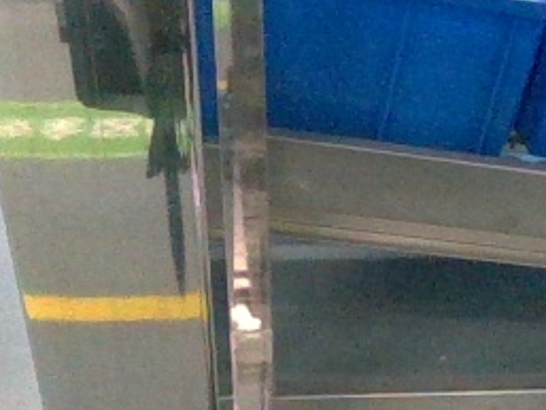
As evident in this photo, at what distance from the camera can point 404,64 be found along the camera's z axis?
2.707 feet

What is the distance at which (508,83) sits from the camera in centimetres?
83.5

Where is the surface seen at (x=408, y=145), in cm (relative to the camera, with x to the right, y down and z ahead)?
(13.6, -5.9, 86.5)

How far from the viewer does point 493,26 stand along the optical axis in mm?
808

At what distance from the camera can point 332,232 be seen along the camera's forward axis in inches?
34.11

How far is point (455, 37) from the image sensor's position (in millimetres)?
813

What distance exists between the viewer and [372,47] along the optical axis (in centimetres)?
81.8

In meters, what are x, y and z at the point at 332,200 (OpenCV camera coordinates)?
(0.058, -0.004, 0.847)

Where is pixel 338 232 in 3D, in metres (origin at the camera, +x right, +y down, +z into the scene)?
(0.066, 0.028, 0.864)

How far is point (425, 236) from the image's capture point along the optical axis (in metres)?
0.867

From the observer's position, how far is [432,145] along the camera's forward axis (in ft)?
2.838

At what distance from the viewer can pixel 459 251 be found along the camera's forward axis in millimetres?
877
